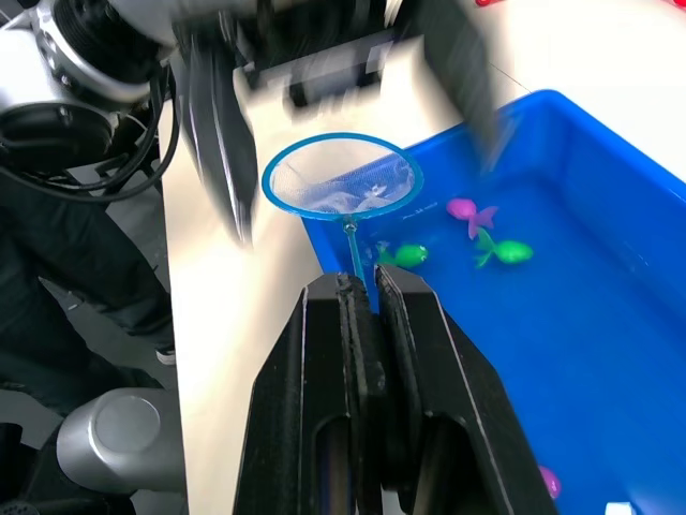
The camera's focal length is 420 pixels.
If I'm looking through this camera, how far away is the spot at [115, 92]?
24.1 centimeters

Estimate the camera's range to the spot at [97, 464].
35.2 centimeters

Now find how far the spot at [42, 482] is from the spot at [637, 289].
47.7 centimeters

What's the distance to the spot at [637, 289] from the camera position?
25.7 centimeters

